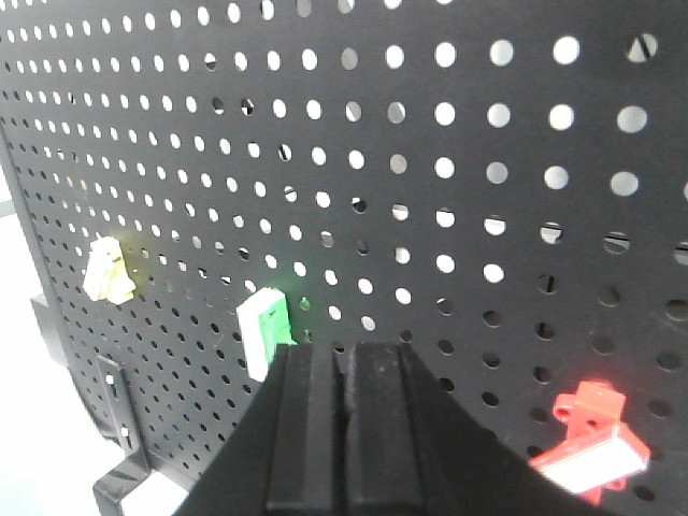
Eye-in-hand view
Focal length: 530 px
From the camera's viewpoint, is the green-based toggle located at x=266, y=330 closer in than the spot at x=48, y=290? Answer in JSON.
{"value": true}
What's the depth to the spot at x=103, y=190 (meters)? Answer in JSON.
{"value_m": 0.273}
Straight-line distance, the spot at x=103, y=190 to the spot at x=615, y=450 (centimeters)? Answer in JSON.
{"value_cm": 24.9}
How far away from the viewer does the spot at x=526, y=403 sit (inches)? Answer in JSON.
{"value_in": 6.8}
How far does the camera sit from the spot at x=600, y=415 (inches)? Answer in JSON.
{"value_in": 5.9}
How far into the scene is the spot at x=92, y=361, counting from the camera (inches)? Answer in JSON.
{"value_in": 14.7}
